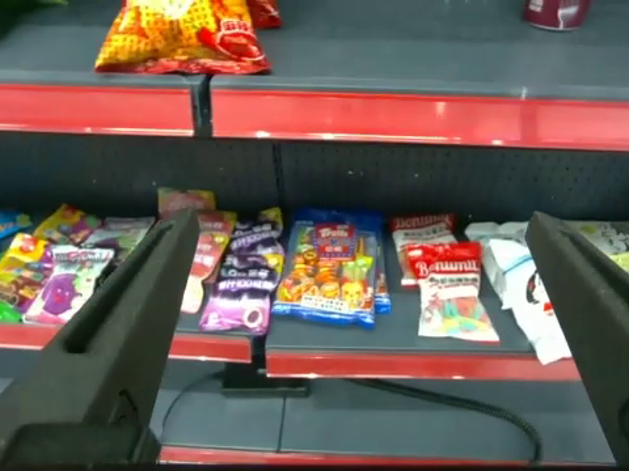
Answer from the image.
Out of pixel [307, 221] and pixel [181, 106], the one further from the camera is pixel [307, 221].
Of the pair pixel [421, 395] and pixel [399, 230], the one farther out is pixel [421, 395].
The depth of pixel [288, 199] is 79.2 centimeters.
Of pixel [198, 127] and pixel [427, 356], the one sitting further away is pixel [427, 356].
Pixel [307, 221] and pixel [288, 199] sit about 6.7 centimeters from each other.
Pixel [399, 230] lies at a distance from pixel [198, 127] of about 46.5 centimeters.
